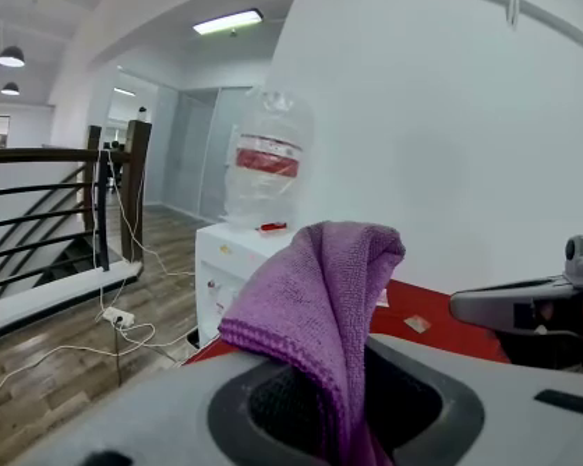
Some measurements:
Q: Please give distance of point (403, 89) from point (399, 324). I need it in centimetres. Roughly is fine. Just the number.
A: 85
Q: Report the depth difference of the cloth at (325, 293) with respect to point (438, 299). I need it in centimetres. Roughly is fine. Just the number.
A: -54
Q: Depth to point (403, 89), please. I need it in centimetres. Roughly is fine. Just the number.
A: 65
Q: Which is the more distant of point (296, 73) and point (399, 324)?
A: point (296, 73)
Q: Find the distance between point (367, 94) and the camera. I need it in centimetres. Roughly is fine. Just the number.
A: 71
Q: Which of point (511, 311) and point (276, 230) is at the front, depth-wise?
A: point (511, 311)
